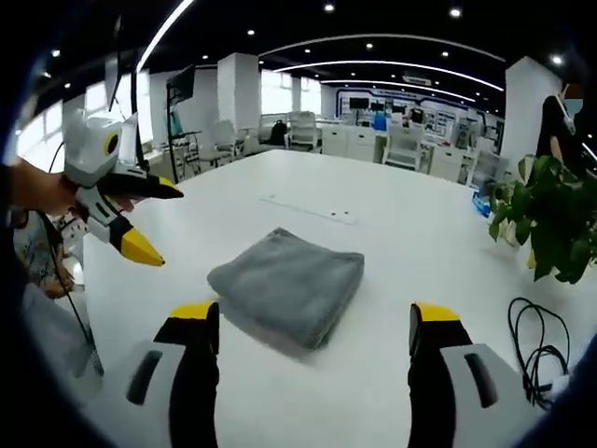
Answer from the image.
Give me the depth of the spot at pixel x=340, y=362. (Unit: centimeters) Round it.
19

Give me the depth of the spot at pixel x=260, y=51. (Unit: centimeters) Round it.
350

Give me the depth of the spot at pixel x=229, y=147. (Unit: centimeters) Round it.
311

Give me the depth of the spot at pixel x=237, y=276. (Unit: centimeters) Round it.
26

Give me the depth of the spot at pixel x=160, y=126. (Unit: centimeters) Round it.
324

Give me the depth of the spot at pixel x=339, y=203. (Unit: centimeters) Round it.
54

